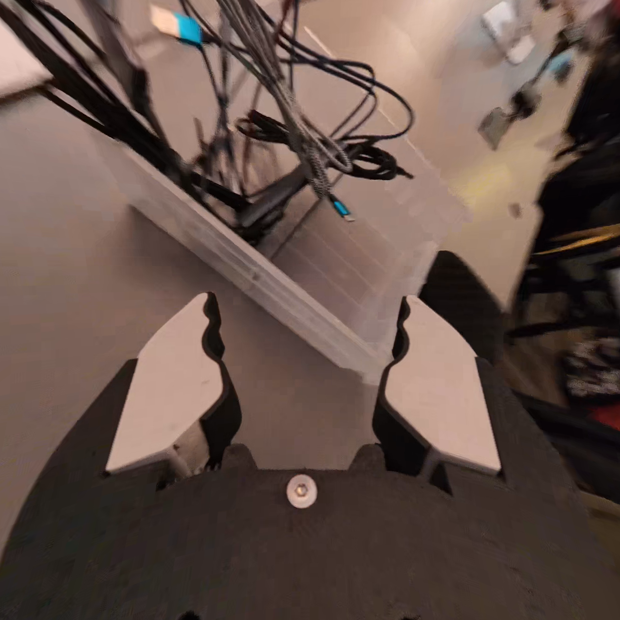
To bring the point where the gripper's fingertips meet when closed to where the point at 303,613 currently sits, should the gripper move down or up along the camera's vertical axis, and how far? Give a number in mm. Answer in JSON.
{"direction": "down", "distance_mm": 52}

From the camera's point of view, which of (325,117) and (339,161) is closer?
(339,161)

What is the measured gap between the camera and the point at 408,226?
32.6 cm

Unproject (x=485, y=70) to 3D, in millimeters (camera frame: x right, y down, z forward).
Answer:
(453, -617, 671)

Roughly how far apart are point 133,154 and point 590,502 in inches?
22.71

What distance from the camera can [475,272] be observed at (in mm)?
431

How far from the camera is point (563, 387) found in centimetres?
173.3

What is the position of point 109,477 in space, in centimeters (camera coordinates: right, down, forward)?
(-4.3, 3.6, 5.6)

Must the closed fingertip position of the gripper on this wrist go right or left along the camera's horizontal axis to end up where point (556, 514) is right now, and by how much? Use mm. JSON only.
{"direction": "right", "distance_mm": 48}

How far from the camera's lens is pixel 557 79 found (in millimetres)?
887

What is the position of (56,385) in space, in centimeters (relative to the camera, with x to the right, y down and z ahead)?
(-18.4, 5.5, 18.9)

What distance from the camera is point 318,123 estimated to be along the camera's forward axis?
0.277 meters

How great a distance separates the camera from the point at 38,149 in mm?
217

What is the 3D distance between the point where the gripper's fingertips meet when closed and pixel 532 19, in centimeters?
147.3

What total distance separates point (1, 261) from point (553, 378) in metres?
2.426

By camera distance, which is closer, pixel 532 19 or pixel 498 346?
pixel 498 346

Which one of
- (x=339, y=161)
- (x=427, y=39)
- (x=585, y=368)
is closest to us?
(x=339, y=161)

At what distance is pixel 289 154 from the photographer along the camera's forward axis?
1.060ft

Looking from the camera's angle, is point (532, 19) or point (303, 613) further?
point (532, 19)

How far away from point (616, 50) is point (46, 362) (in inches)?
90.12

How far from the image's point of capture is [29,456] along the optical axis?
0.176 metres

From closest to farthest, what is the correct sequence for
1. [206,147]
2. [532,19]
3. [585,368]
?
[206,147]
[532,19]
[585,368]

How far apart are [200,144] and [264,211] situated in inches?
4.37

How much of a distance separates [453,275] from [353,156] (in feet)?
0.792

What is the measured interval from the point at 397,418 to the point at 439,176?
28.6cm

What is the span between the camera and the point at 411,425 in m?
0.065

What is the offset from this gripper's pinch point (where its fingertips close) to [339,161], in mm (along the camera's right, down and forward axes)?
(24, -109, 63)
